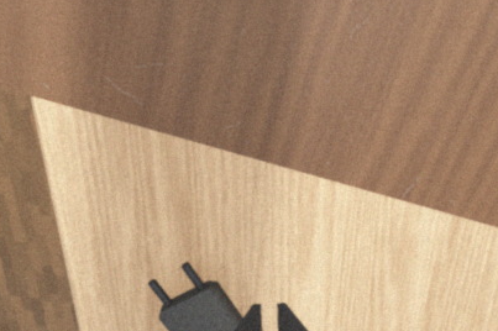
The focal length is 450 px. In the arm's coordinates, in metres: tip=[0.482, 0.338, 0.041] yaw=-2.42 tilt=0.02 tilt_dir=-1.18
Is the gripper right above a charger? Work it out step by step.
Charger: pixel (198, 316)
Going straight down, the gripper lands at: (265, 228)
Offset right in the image ≈ -0.034 m
Offset up in the image ≈ -0.039 m
Image right, in the arm's axes = (cos(yaw), sin(yaw)) = (cos(-2.42), sin(-2.42)) = (-0.751, -0.661)
Image up, in the arm's axes = (-sin(yaw), cos(yaw)) = (0.661, -0.751)
Move = offset right × image right + offset up × image up = -0.034 × (-0.751, -0.661) + (-0.039) × (0.661, -0.751) = (0.000, 0.052) m
New position = tip + move = (0.482, 0.338) + (0.000, 0.052) = (0.482, 0.390) m
Distance to move = √(0.000² + 0.052²) = 0.052 m
Lined up (within 0.02 m)? 0.052 ≥ 0.02, so no
